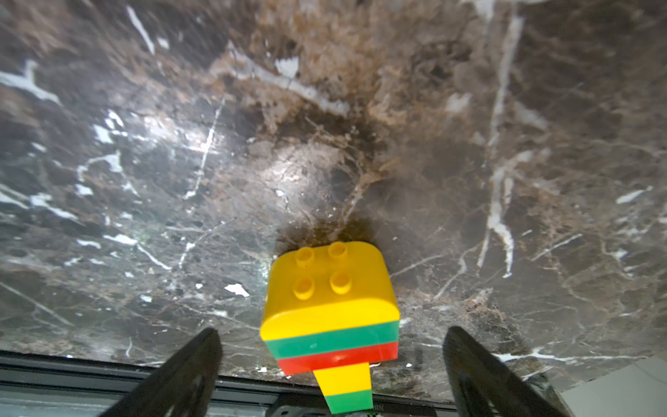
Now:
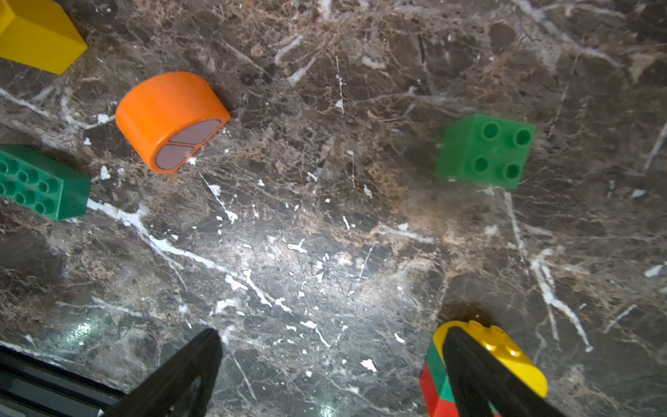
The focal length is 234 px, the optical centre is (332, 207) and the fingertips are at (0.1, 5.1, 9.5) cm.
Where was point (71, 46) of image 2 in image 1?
out of view
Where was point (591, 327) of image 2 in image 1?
[522, 255]
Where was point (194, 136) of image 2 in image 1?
out of view
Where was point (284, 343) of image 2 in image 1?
[86, 264]
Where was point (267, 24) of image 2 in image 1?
out of view
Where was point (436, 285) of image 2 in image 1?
[343, 193]
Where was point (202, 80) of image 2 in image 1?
out of view
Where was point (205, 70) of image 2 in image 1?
out of view
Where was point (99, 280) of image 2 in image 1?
out of view
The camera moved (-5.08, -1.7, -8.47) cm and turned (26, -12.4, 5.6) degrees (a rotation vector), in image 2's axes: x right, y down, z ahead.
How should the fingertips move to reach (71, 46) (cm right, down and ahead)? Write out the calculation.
In image 1: out of view, so can't triangulate
Depth ≈ 16.2 cm
Right of the camera ≈ -18.2 cm
Down from the camera ≈ -10.4 cm
Offset = (right, down, depth) - fingertips = (-18.2, -10.4, 16.2) - (0.1, 5.1, 9.5) = (-18.3, -15.5, 6.7) cm
Between the fingers? no
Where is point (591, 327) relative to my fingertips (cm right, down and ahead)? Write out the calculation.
In image 1: (522, 255)
Lens distortion: small
Corrected for the turn = (522, 255) rotated by (-26, 12.4, -5.6) degrees = (711, 389)
Disparity in x = 711 - 591 = 120 px
Pixels from centre = 711 - 332 = 379 px
Depth = (focal length · move right - pixels from centre · move ahead) / disparity = (234 · (-5.08) - 379 · (-8.47)) / 120 = (-1188.72 - (-3210.13)) / 120 = 2021.41 / 120 = 16.8 cm
Right of the camera ≈ 18.7 cm
Down from the camera ≈ 8.1 cm
Offset = (right, down, depth) - fingertips = (18.7, 8.1, 16.8) - (0.1, 5.1, 9.5) = (18.6, 3.0, 7.3) cm
Between the fingers? no
